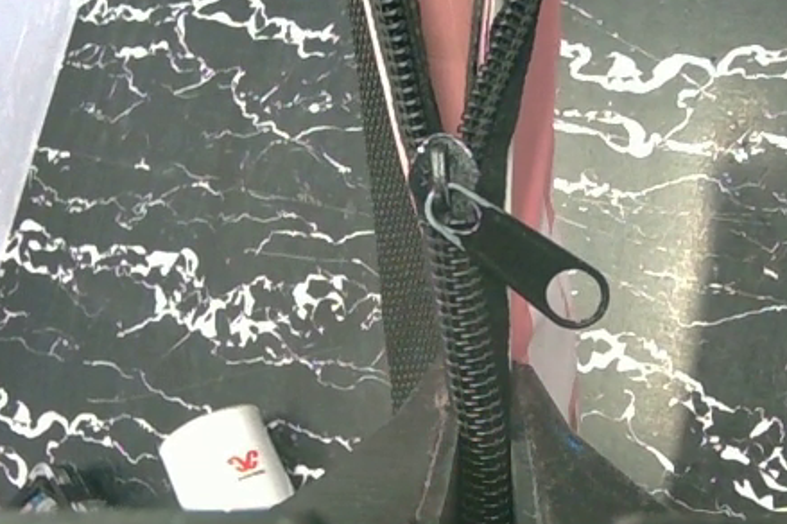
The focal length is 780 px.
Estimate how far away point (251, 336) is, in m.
0.546
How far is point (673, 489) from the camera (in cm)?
42.3
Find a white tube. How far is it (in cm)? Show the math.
Location: (223, 458)
Opposite edges: (174, 489), (273, 444)
Span in pixels = √((273 − 174)² + (489 − 444)²) = 109 px
Actual span ≈ 6.3 cm
Depth = focal length × actual span / span in pixels = 780 × 6.3 / 109 = 45.1 cm
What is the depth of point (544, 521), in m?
0.076
